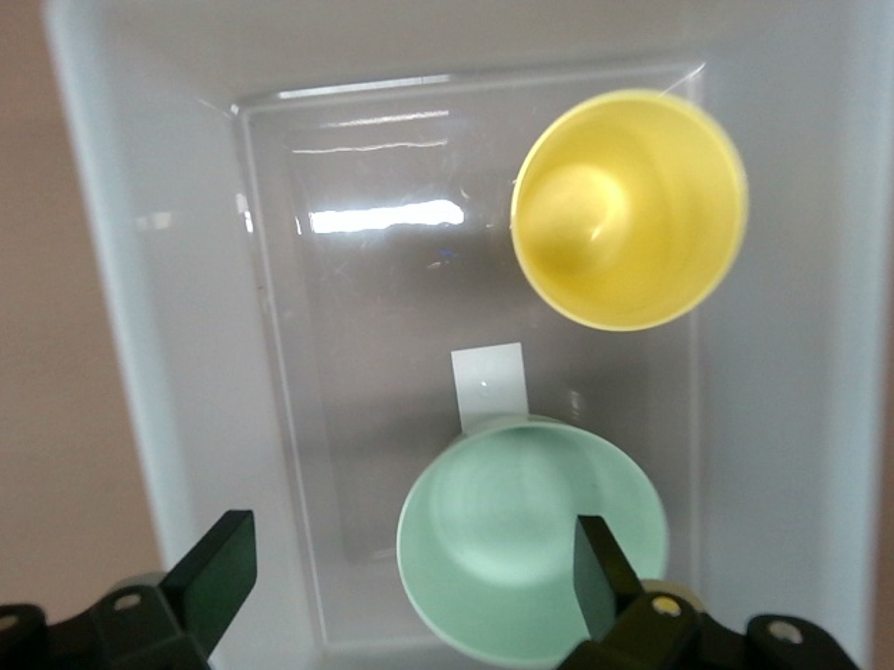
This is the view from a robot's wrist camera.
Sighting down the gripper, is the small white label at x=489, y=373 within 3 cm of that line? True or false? False
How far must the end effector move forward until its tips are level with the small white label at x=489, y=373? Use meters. 0.115 m.
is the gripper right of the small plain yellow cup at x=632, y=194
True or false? False
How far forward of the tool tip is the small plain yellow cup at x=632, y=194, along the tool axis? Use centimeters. 8.7 cm along the approach axis.
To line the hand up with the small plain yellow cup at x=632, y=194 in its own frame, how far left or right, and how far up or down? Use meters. Go 0.091 m right and 0.120 m up.
